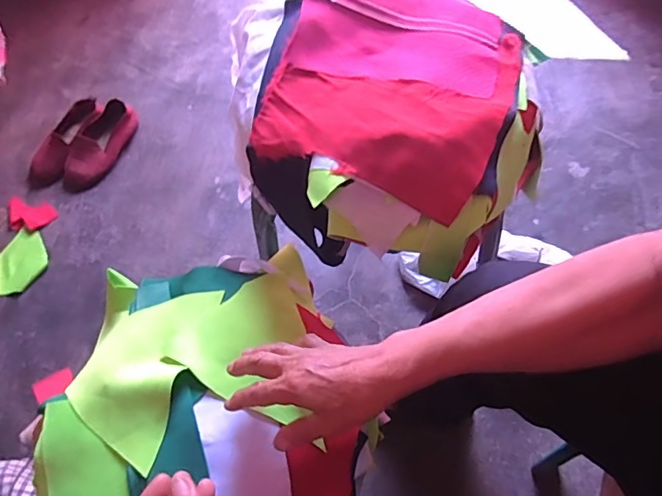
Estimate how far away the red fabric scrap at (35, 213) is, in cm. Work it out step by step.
Edge pixels: (7, 206), (57, 216)
Real span across the view ≈ 10.0 cm
Span in pixels = sqrt((57 - 7)^2 + (216 - 206)^2) = 51 px
Focal length ≈ 510 px
Depth = focal length * real span / span in pixels = 510 * 10.0 / 51 = 100.0 cm
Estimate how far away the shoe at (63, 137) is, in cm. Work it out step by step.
Edge pixels: (87, 97), (35, 188)
Real span across the view ≈ 21.5 cm
Span in pixels = sqrt((87 - 35)^2 + (188 - 97)^2) = 105 px
Depth = focal length * real span / span in pixels = 510 * 21.5 / 105 = 104.4 cm
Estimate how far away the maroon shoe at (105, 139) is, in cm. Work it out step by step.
Edge pixels: (126, 104), (67, 190)
Real span across the view ≈ 21.2 cm
Span in pixels = sqrt((126 - 67)^2 + (190 - 104)^2) = 104 px
Depth = focal length * real span / span in pixels = 510 * 21.2 / 104 = 104.0 cm
